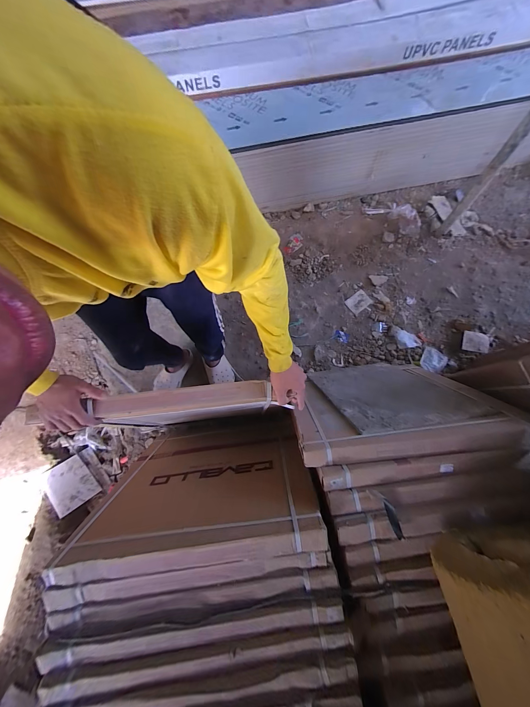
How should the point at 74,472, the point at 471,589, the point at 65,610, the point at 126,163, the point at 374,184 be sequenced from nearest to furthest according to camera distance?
1. the point at 126,163
2. the point at 471,589
3. the point at 65,610
4. the point at 74,472
5. the point at 374,184

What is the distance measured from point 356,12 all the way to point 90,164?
1817 mm

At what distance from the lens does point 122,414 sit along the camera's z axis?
0.572m

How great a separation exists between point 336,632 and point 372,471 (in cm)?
30.6

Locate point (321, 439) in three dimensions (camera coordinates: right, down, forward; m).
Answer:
(0.147, 0.221, 0.648)

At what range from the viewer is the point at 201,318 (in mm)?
781

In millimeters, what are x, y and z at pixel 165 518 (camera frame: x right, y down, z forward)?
(-252, 420, 639)

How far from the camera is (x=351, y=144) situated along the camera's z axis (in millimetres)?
1137

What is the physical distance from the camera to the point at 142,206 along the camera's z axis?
0.143 m

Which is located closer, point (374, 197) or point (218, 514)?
point (218, 514)

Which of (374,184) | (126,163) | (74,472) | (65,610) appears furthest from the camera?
(374,184)

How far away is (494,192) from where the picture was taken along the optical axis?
1.459m

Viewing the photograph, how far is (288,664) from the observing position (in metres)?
0.490

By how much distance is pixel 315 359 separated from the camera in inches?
48.42

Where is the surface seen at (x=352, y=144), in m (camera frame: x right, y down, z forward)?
(0.395, -0.944, 1.139)

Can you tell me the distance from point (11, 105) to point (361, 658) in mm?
812

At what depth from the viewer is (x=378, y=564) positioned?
0.542 m

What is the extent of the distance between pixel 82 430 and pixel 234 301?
1.038 metres

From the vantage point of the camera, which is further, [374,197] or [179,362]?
[374,197]

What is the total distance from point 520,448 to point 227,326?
3.698 feet

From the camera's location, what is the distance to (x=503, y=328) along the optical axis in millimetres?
1241

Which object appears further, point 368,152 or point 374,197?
point 374,197

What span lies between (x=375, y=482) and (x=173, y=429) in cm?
87.9
